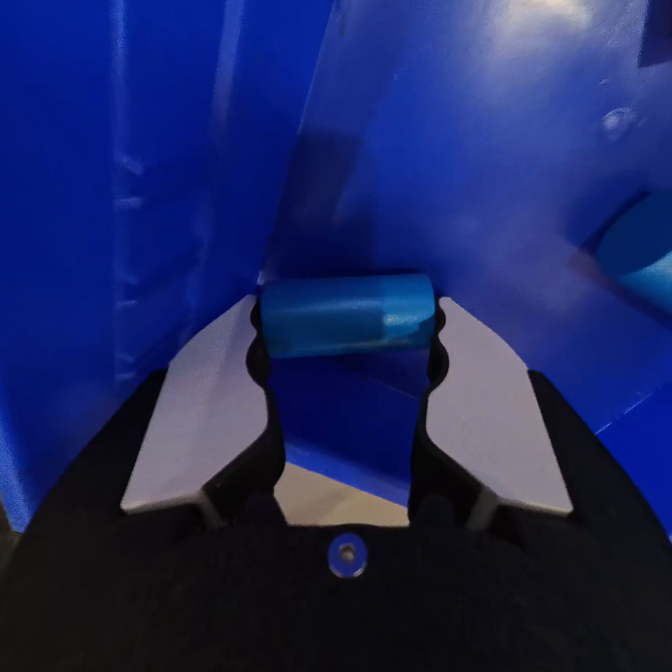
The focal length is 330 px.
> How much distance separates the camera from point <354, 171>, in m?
0.119 m
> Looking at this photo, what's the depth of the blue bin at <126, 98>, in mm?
51 mm
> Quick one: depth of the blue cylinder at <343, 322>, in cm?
11.8 cm
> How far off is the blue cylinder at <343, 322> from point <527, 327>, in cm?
8.4 cm
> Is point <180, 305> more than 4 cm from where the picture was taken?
yes
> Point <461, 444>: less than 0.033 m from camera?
no
